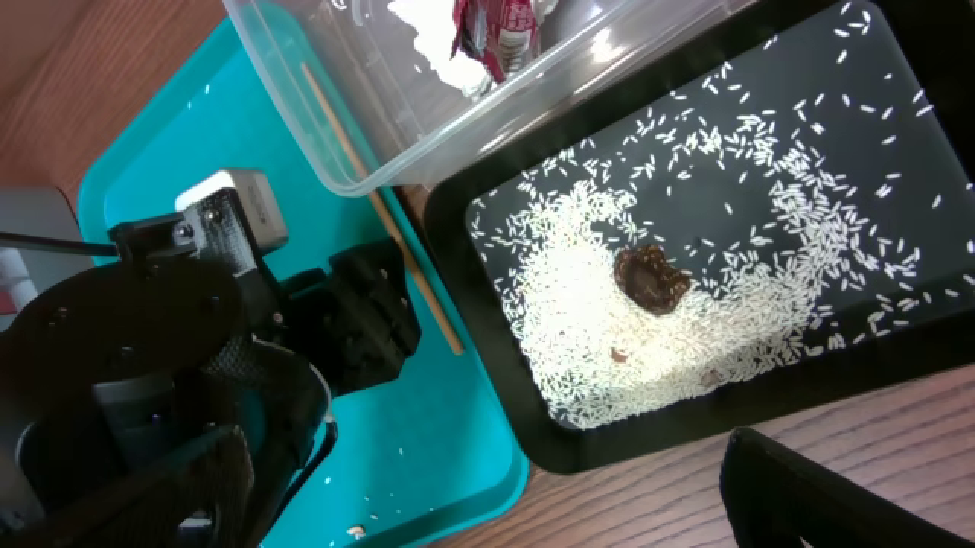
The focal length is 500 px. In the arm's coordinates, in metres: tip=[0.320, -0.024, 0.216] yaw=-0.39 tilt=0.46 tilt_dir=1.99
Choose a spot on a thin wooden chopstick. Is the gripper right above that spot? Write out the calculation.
Thin wooden chopstick: at (451, 334)
Going straight down, the gripper lands at: (608, 290)
Error right in the picture ≈ -0.104 m
Error up in the picture ≈ -0.036 m
Picture right, in the arm's axes = (cos(yaw), sin(yaw)) = (cos(-0.39), sin(-0.39)) = (0.925, -0.380)
Picture up, in the arm's axes = (-sin(yaw), cos(yaw)) = (0.380, 0.925)
Move = error right × picture right + error up × picture up = -0.104 × (0.925, -0.380) + (-0.036) × (0.380, 0.925) = (-0.110, 0.006) m
Goal = tip + move = (0.320, -0.024) + (-0.110, 0.006) = (0.210, -0.018) m
Length of the move = √((-0.110)² + 0.006²) = 0.110 m
Lined up (within 0.02 m)? 0.110 ≥ 0.02, so no
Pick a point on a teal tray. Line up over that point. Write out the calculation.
Teal tray: at (421, 474)
Going straight down, the gripper lands at: (608, 290)
Error right in the picture ≈ -0.130 m
Error up in the picture ≈ -0.146 m
Picture right, in the arm's axes = (cos(yaw), sin(yaw)) = (cos(-0.39), sin(-0.39)) = (0.925, -0.380)
Picture up, in the arm's axes = (-sin(yaw), cos(yaw)) = (0.380, 0.925)
Move = error right × picture right + error up × picture up = -0.130 × (0.925, -0.380) + (-0.146) × (0.380, 0.925) = (-0.176, -0.086) m
Goal = tip + move = (0.320, -0.024) + (-0.176, -0.086) = (0.144, -0.110) m
Length of the move = √((-0.176)² + (-0.086)²) = 0.196 m
Already lined up (within 0.02 m)? 0.196 ≥ 0.02, so no
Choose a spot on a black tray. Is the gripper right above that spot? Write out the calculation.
Black tray: at (930, 349)
Going straight down, the gripper lands at: (608, 290)
Error right in the picture ≈ 0.154 m
Error up in the picture ≈ -0.019 m
Picture right, in the arm's axes = (cos(yaw), sin(yaw)) = (cos(-0.39), sin(-0.39)) = (0.925, -0.380)
Picture up, in the arm's axes = (-sin(yaw), cos(yaw)) = (0.380, 0.925)
Move = error right × picture right + error up × picture up = 0.154 × (0.925, -0.380) + (-0.019) × (0.380, 0.925) = (0.135, -0.076) m
Goal = tip + move = (0.320, -0.024) + (0.135, -0.076) = (0.455, -0.100) m
Length of the move = √(0.135² + (-0.076)²) = 0.155 m
Lined up (within 0.02 m)? 0.155 ≥ 0.02, so no
